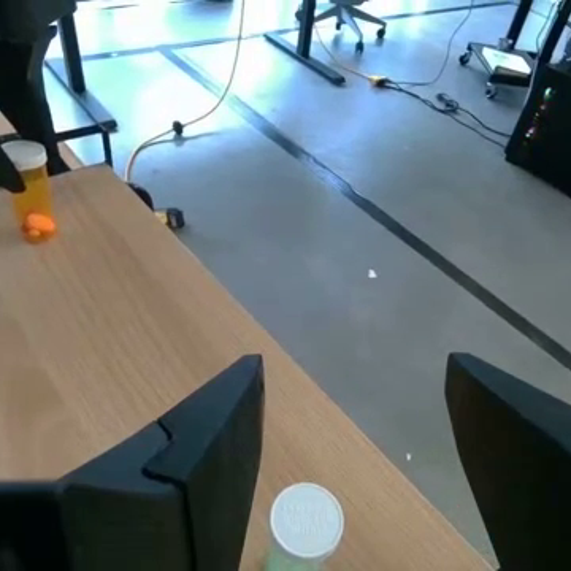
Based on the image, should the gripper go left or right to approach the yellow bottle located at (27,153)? left
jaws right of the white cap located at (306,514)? yes
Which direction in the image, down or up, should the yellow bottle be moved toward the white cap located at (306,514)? down
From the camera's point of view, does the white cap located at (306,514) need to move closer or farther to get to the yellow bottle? farther
